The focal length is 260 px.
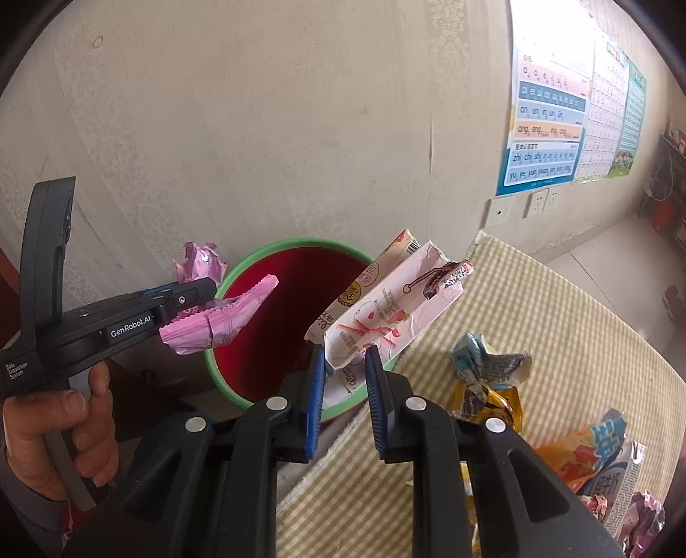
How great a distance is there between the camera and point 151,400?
0.533m

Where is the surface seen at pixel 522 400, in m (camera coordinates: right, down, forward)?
(0.190, 0.118, 0.214)

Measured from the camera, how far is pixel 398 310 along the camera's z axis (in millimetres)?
132

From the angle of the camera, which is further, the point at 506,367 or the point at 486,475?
the point at 506,367

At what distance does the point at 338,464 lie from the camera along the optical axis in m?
0.212

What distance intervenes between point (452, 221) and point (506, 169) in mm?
186

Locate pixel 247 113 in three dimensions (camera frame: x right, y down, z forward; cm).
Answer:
(-12.8, -23.3, 27.6)

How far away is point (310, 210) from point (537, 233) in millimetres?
762

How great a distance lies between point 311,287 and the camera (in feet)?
1.397

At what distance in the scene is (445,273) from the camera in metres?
0.128

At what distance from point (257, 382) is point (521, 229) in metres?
0.797

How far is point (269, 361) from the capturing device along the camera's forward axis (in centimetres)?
44.8

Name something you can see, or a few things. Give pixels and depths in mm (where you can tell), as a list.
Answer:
- checked cloth [579, 344]
- pink-and-white snack bag [386, 309]: 135 mm

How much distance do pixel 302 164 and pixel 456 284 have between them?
1.053ft

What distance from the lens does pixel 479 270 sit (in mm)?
326

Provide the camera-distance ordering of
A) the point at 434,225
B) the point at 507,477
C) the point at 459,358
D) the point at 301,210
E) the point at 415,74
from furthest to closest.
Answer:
1. the point at 434,225
2. the point at 301,210
3. the point at 415,74
4. the point at 459,358
5. the point at 507,477

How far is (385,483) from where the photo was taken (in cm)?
19.3
